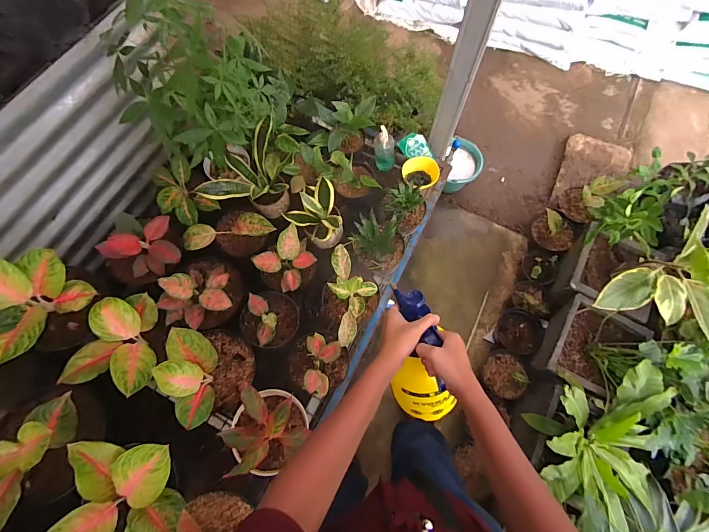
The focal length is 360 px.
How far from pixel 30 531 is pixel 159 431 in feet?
1.52

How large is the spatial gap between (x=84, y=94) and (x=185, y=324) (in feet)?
2.41

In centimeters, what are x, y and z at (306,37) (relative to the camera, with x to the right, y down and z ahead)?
(-21.5, -102.7, 163.5)

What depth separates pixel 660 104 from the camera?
1957 mm

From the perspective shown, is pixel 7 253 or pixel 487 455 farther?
pixel 7 253

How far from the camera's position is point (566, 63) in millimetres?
2110

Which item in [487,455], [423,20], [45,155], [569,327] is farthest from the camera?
[423,20]

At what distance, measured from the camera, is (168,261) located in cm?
111.7

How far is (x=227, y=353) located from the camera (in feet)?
3.59

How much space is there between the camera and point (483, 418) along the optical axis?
47.8 cm

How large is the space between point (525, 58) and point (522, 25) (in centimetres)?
19.2

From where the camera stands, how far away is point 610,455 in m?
1.05

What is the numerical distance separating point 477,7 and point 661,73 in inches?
76.98

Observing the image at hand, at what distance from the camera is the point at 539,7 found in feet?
6.33

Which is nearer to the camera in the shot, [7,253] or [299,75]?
[7,253]

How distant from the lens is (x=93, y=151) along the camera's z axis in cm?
117.4

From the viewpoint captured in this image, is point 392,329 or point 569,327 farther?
point 569,327

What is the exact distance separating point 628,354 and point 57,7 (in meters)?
1.87

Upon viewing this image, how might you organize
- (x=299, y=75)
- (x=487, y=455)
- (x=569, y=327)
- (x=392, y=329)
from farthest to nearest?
(x=299, y=75) > (x=569, y=327) > (x=392, y=329) > (x=487, y=455)

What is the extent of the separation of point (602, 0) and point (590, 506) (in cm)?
232.5

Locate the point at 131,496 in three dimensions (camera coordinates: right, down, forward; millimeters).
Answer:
(-509, 526, 828)

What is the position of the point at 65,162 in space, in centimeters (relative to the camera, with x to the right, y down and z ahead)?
(-88.9, -31.8, 111.7)

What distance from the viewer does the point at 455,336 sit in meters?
0.55
